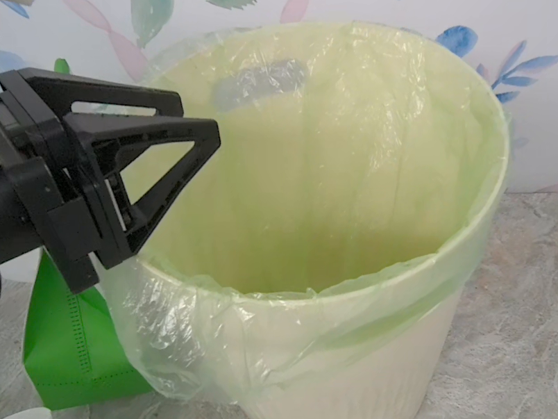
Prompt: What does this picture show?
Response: A black gripper is beside a pale bin lined with a thin plastic bag, with a green item on the floor and a leaf-patterned wall behind.

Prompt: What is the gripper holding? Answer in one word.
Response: Nothing

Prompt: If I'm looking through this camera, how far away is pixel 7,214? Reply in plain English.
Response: From where the picture was taken, pixel 7,214 is about 221 millimetres away.

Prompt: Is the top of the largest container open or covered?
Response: Its top is open.

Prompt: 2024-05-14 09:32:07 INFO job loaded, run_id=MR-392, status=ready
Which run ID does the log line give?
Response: The run ID is MR-392.

